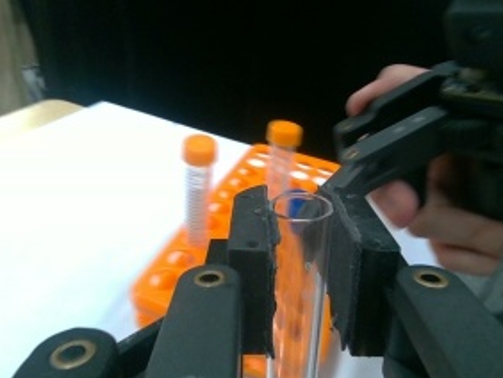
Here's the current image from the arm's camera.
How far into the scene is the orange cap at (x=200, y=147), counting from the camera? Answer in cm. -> The camera is 22.9 cm from the orange cap at (x=200, y=147).
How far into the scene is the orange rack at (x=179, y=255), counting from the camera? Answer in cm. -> The camera is 27.1 cm from the orange rack at (x=179, y=255).
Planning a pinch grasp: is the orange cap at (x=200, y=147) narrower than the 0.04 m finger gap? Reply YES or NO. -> YES
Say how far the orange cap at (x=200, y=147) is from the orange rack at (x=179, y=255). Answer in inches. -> approx 3.3 in
